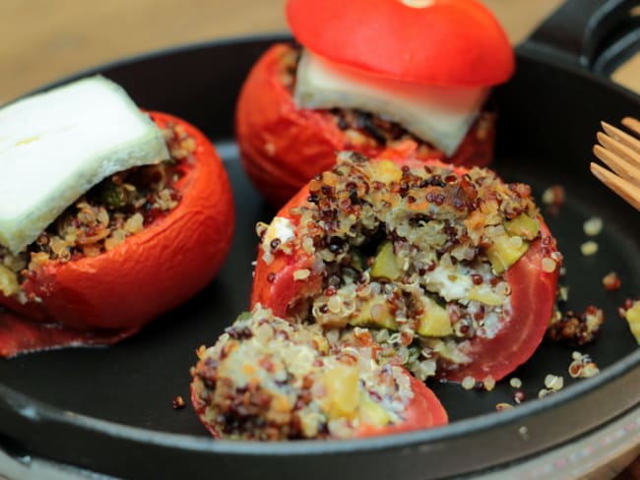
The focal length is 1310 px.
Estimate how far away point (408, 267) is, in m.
0.330
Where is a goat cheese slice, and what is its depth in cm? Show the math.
Location: (390, 99)
Opposite edges: (297, 78), (473, 121)
Size in pixels = √((473 − 297)² + (121 − 78)²) = 181 px
True size ≈ 5.2 cm
Depth = focal length × true size / size in pixels = 1310 × 5.2 / 181 = 37.6 cm
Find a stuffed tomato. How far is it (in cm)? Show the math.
Location: (415, 265)
Opposite edges: (258, 229), (553, 294)
Size in pixels = √((553 − 258)² + (294 − 229)²) = 302 px
True size ≈ 7.6 cm
Depth = focal length × true size / size in pixels = 1310 × 7.6 / 302 = 33.0 cm
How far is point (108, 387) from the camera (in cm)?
34.4
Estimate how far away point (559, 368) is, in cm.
34.0
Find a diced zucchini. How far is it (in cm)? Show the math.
Location: (341, 390)
Opposite edges: (338, 416), (343, 365)
Size in pixels = √((343 − 338)² + (416 − 365)²) = 51 px
True size ≈ 1.1 cm
Depth = focal length × true size / size in pixels = 1310 × 1.1 / 51 = 28.3 cm
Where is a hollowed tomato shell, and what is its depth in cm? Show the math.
Location: (479, 350)
Opposite edges: (257, 270), (549, 318)
Size in pixels = √((549 − 257)² + (318 − 270)²) = 296 px
True size ≈ 7.4 cm
Depth = focal length × true size / size in pixels = 1310 × 7.4 / 296 = 32.8 cm
